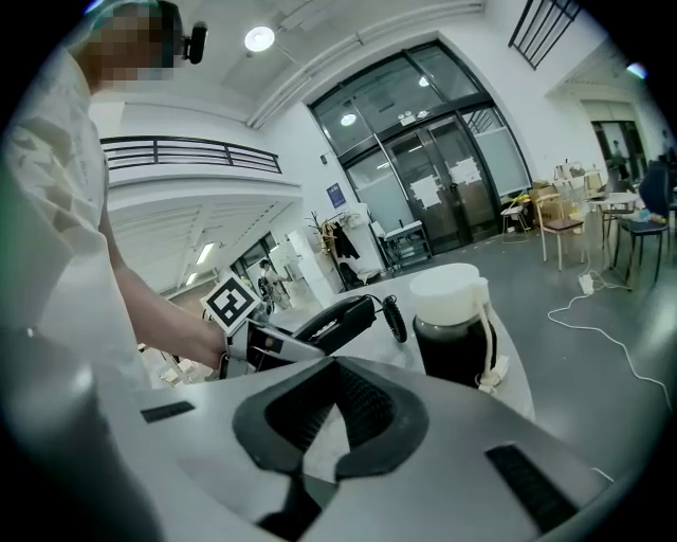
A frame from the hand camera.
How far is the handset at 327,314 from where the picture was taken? 0.25 m
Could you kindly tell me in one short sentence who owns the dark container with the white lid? I'm afraid the photo can't show who owns it.
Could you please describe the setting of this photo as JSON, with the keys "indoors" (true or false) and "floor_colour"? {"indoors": true, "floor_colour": "grey"}
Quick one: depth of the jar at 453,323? 0.12 m
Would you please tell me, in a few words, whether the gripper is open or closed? It looks open.
